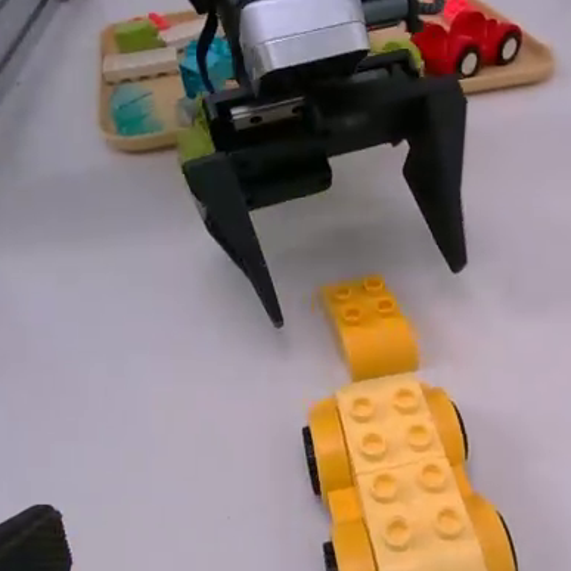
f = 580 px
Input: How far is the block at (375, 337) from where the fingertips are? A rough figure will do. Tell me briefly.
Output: approx 17 centimetres
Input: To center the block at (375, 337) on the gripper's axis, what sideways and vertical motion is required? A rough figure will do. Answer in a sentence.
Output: Move the gripper 1 centimetre to the right and 5 centimetres down.
